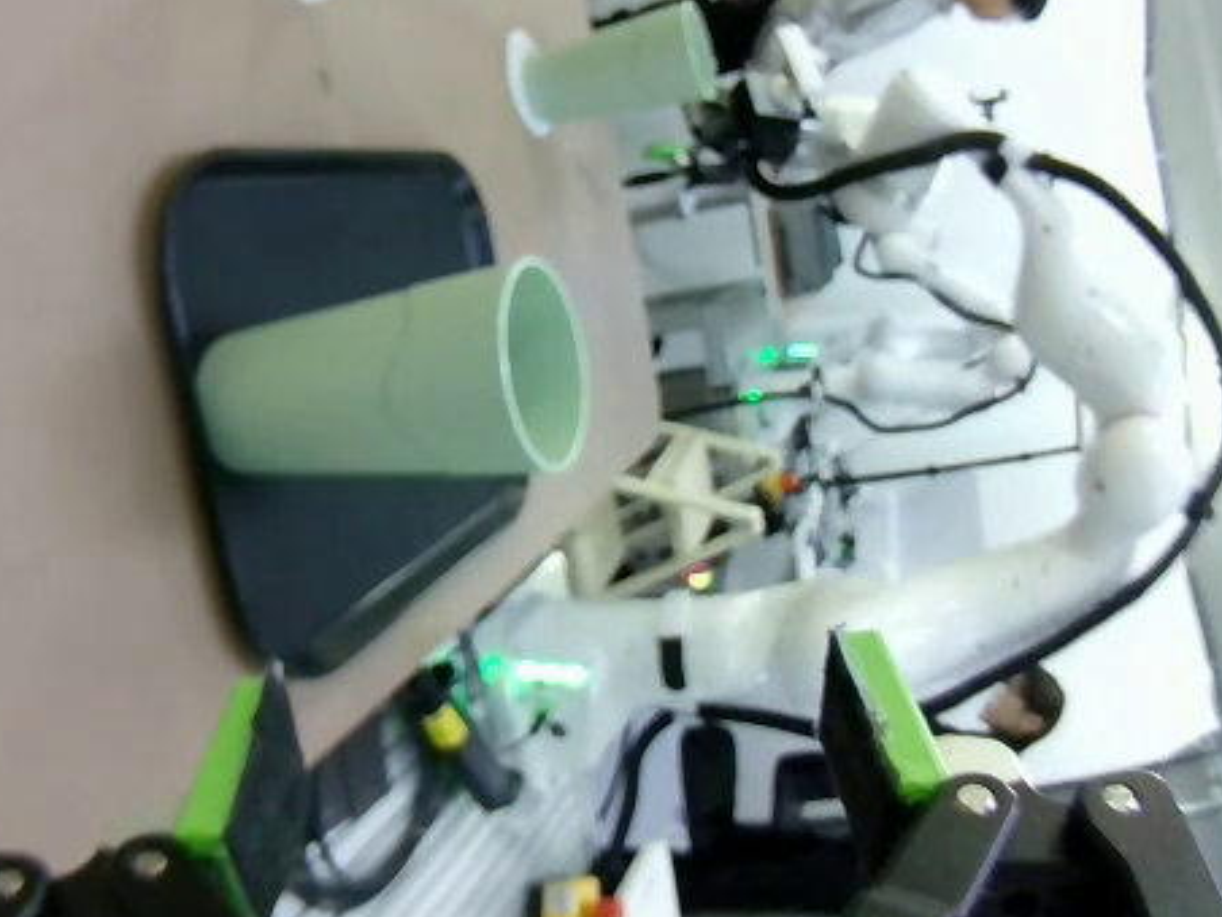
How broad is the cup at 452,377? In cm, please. 7.1 cm
